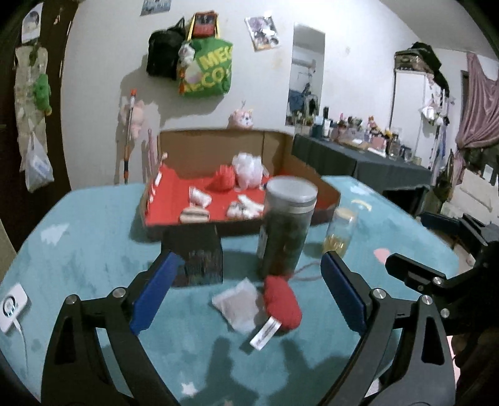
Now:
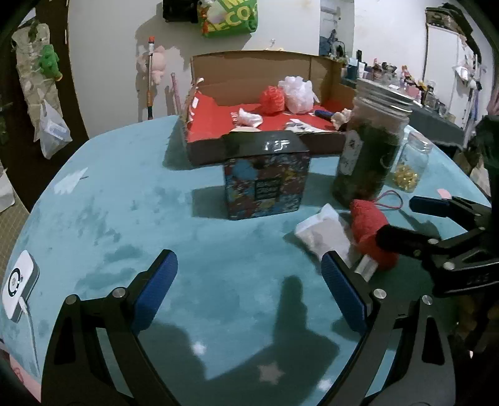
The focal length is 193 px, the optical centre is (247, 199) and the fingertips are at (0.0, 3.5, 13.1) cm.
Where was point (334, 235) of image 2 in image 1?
[245, 304]
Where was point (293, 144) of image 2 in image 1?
[210, 242]
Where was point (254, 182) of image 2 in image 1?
[183, 266]
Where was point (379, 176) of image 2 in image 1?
[285, 259]
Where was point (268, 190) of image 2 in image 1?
[194, 271]
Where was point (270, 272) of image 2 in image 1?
[195, 326]
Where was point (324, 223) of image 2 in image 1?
[239, 294]
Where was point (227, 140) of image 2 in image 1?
[166, 235]
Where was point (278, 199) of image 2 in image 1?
[204, 276]
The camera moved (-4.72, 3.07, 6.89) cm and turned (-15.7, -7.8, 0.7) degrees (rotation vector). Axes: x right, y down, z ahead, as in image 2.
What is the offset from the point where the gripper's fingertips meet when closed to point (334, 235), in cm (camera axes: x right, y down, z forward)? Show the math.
Match in image 1: (245, 304)
Lens distortion: too large to triangulate
Depth ≈ 14.8 cm
Right of the camera ≈ 7.2 cm
Down from the camera ≈ 3.0 cm
From the fingertips = (right, down, depth) - fingertips = (7.2, 3.0, 14.8) - (0.0, 3.5, 13.1) = (7.2, -0.5, 1.7) cm
Between the fingers? no
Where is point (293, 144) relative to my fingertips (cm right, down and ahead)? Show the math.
Match in image 1: (210, 242)
Lens distortion: small
Without the rotation = (210, 242) rotated by (15.7, 7.8, -0.7) degrees = (238, 188)
Parallax in x = 238 - 293 = -55 px
Pixels from centre = 238 - 247 = -9 px
Depth = (focal length * move right - pixels from centre * move ahead) / parallax = (193 * (-4.72) - (-9) * 6.89) / (-55) = (-910.96 - (-62.01)) / (-55) = -848.95 / (-55) = 15.4 cm
Right of the camera ≈ 3.8 cm
Down from the camera ≈ -4.6 cm
From the fingertips = (right, down, depth) - fingertips = (3.8, -4.6, 15.4) - (0.0, 3.5, 13.1) = (3.8, -8.1, 2.3) cm
Between the fingers? no
